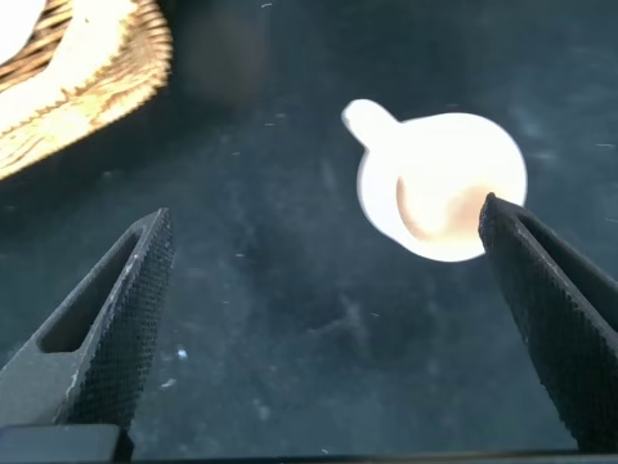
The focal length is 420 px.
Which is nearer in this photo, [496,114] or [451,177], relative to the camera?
[451,177]

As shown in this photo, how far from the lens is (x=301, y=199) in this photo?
18.5 centimetres

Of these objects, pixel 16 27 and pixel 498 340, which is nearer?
pixel 16 27

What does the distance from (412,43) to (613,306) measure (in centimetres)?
13.8

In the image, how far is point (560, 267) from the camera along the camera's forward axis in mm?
91

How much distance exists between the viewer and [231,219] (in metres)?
0.182

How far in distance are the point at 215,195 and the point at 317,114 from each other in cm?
5.6

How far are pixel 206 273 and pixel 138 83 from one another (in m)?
0.083

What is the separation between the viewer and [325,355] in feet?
0.656

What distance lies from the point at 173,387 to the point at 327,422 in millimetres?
77

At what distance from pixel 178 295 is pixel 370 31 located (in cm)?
14.1

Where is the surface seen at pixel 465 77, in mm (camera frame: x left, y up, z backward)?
(-69, 68, -187)

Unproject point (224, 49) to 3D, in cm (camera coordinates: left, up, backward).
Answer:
(3.5, 7.5, -16.8)

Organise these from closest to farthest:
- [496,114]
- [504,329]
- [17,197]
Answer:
[17,197], [496,114], [504,329]

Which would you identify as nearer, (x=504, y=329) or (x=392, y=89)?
(x=392, y=89)

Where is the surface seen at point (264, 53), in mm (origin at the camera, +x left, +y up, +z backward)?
(19, 74, -171)

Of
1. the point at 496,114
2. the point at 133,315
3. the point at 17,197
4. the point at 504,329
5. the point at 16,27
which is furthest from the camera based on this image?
the point at 504,329

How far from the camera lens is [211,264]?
7.22 inches

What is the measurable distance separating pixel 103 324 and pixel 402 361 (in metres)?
0.161

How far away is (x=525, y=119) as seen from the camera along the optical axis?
0.639 feet

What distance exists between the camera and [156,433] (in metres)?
0.194

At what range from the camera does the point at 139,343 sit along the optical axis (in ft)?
0.322

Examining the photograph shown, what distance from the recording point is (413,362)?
209mm
